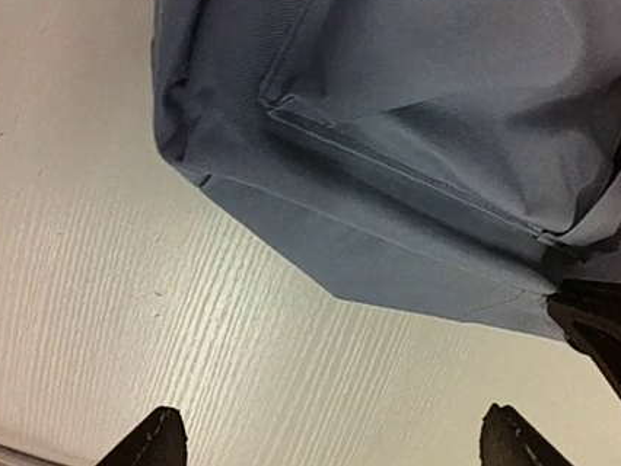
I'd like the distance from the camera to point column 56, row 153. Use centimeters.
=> 22.7
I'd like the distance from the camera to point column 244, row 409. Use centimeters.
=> 28.5
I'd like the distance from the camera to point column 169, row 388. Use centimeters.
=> 27.0
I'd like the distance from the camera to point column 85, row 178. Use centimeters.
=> 23.3
